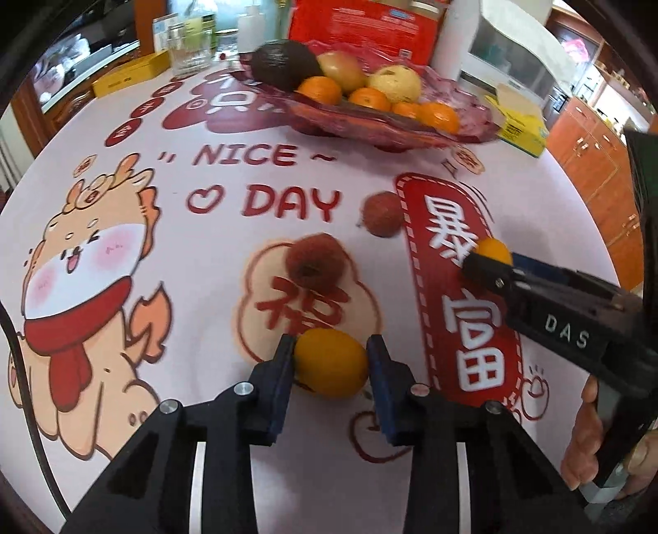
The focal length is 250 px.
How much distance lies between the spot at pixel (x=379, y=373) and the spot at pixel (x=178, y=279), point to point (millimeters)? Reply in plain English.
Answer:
From the spot at pixel (x=379, y=373) to the spot at pixel (x=178, y=279) it is 125 mm.
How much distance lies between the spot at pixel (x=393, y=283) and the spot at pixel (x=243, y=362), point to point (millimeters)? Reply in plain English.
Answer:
From the spot at pixel (x=393, y=283) to the spot at pixel (x=243, y=362) it is 100 mm.
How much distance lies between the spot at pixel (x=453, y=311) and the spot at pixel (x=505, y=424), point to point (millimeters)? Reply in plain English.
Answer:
From the spot at pixel (x=453, y=311) to the spot at pixel (x=505, y=424) it is 108 mm.
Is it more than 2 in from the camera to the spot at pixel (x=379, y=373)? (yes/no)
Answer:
yes
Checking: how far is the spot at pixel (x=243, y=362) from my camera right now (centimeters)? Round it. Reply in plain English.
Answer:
The spot at pixel (x=243, y=362) lies at roughly 12 cm from the camera.
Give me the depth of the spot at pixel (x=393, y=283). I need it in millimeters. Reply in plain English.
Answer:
The distance from the camera to the spot at pixel (x=393, y=283) is 156 mm.
